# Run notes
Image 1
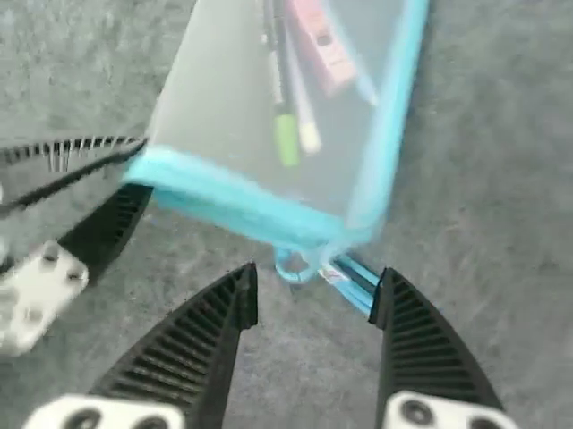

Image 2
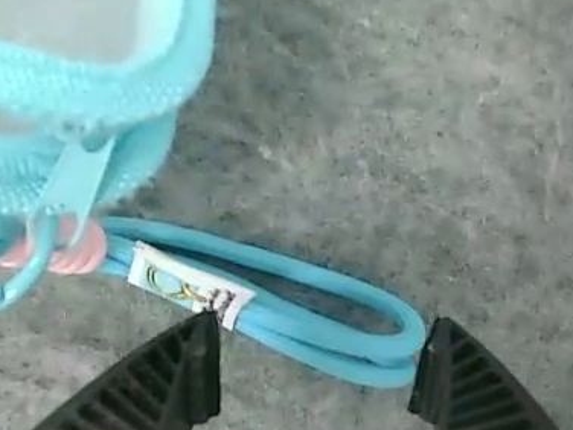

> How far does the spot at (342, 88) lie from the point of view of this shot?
0.189 m
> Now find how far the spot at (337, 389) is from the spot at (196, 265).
0.050 m
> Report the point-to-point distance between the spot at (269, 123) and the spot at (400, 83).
0.038 m
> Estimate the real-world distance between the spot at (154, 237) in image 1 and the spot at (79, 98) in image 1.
0.100 m
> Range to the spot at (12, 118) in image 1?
0.256 m
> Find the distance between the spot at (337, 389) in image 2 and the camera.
0.181 m
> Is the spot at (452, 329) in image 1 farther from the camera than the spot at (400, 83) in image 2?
no
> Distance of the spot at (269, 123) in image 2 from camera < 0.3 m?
yes
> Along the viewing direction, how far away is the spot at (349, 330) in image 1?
0.286 m
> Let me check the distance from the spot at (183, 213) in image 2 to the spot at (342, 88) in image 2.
0.055 m
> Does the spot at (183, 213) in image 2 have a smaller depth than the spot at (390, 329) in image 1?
no
